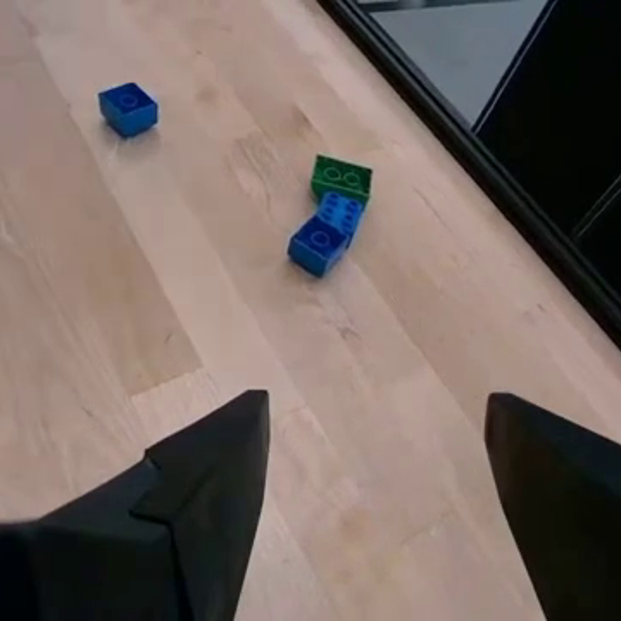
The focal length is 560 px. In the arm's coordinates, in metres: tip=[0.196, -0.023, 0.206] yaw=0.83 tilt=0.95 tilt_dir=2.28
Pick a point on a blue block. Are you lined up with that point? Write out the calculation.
Blue block: pixel (128, 106)
Spot straight below the gripper: (279, 580)
Error right in the image: about -0.137 m
Error up in the image: about 0.325 m
Image right, in the arm's axes = (cos(yaw), sin(yaw)) = (cos(0.83), sin(0.83)) = (0.675, 0.738)
Image up, in the arm's axes = (-sin(yaw), cos(yaw)) = (-0.738, 0.675)
Move = error right * image right + error up * image up = -0.137 * (0.675, 0.738) + 0.325 * (-0.738, 0.675) = (-0.332, 0.118) m
Target = tip + move = (0.196, -0.023) + (-0.332, 0.118) = (-0.136, 0.095) m
Distance to move = sqrt((-0.332)^2 + 0.118^2) = 0.352 m
Lined up (within 0.02 m)? 0.352 >= 0.02, so no
